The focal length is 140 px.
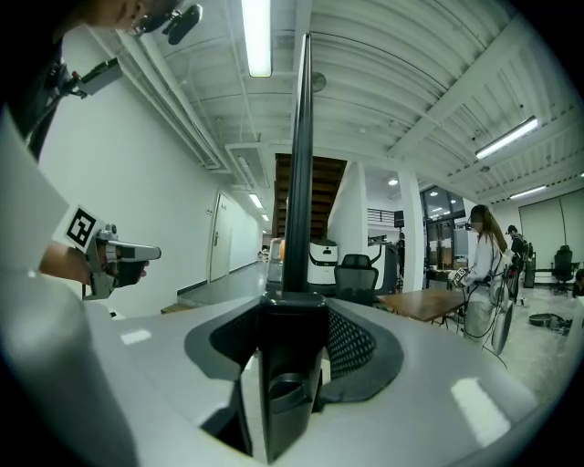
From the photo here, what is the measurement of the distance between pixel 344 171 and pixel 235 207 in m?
2.90

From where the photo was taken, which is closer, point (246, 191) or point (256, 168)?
point (256, 168)

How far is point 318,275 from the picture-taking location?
2274 mm

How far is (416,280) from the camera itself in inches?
60.79

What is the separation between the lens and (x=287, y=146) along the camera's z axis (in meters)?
1.74

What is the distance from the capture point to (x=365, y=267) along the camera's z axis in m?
1.36

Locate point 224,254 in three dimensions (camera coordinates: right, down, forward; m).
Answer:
(-1.645, 0.581, 3.136)

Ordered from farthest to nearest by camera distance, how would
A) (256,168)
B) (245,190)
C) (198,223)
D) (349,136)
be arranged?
1. (245,190)
2. (256,168)
3. (198,223)
4. (349,136)

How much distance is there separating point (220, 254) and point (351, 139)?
11.220ft

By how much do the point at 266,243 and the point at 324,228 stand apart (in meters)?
2.73

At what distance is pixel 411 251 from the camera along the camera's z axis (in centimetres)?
168.6

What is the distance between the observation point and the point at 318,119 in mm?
1479

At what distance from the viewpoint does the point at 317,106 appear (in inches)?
50.32

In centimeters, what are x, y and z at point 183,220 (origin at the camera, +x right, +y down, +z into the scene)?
(-162.3, -16.4, 176.7)

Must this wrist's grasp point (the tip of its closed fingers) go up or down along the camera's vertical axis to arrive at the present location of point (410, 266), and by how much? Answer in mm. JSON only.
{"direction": "down", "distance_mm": 486}

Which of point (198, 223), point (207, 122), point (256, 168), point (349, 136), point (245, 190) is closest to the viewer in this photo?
point (207, 122)

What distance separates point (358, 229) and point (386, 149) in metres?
1.43

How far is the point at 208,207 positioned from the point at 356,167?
275.9 centimetres

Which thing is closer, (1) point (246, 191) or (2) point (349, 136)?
(2) point (349, 136)

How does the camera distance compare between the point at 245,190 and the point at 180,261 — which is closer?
the point at 180,261

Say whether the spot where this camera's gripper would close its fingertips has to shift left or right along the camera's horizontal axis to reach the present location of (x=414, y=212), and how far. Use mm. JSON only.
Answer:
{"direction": "right", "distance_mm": 1871}

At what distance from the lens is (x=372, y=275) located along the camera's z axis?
1.27 meters

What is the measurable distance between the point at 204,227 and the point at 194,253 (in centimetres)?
52.4

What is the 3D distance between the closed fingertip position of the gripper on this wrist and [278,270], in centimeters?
254.9

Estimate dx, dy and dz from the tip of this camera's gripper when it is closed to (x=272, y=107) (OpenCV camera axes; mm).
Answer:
(-223, -1547, 1212)

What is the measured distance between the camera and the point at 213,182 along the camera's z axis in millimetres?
2466

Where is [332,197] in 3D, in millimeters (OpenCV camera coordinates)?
(864, -710, 2789)
